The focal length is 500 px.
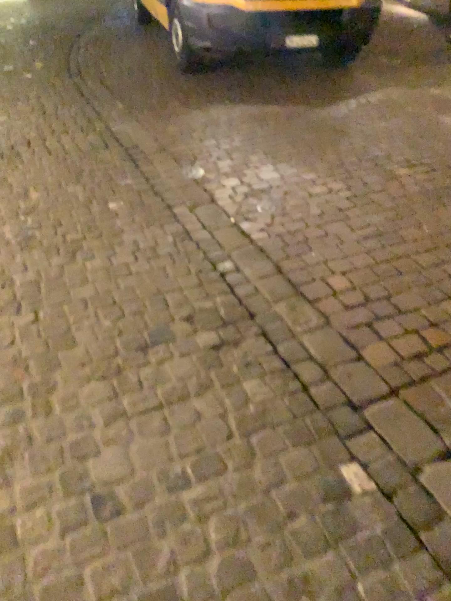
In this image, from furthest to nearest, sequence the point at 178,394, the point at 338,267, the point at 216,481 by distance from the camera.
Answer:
the point at 338,267 → the point at 178,394 → the point at 216,481

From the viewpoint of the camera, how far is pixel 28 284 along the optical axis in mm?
2199

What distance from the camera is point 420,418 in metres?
1.57

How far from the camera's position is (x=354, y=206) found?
2.77m

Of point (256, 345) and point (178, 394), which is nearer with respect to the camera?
point (178, 394)

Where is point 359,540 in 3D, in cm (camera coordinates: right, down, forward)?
(34, 61, 126)

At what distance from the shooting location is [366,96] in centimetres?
468

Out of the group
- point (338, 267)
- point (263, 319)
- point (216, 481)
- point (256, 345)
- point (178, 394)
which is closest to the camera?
point (216, 481)

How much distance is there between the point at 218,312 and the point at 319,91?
3569 mm

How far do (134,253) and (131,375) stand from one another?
84 centimetres

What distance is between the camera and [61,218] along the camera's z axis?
2740 millimetres

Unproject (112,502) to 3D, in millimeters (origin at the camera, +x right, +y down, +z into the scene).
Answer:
(-296, 552, 1333)

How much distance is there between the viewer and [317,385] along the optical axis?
5.59 ft

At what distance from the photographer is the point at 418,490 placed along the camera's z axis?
4.49ft

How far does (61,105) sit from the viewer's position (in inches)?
183

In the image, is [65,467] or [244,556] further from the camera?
[65,467]

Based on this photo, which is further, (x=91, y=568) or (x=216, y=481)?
(x=216, y=481)

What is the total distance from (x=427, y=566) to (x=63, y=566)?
0.87 metres

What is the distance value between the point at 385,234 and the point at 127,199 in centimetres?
146

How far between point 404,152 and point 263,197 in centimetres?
119

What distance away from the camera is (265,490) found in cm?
137

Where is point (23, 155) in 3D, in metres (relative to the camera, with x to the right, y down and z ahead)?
(-1.42, -0.98, 3.56)

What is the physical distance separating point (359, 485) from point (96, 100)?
174 inches
